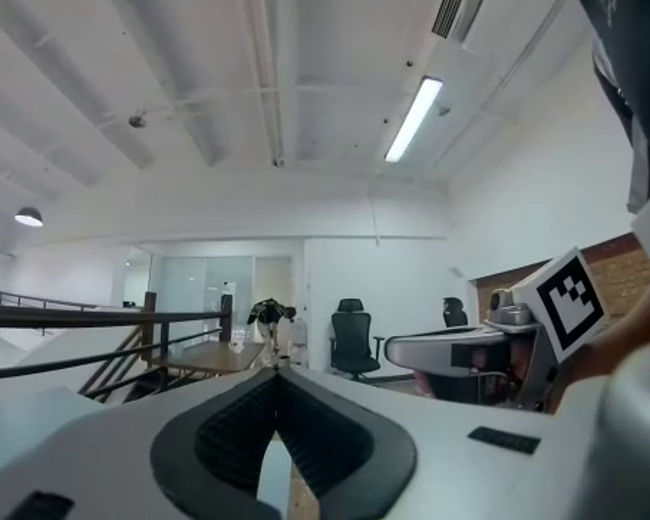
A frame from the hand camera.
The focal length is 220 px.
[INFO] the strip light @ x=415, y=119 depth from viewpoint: 1.98 m
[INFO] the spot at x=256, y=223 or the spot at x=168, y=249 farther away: The spot at x=168, y=249
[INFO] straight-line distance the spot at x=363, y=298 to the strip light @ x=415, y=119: 2.30 m
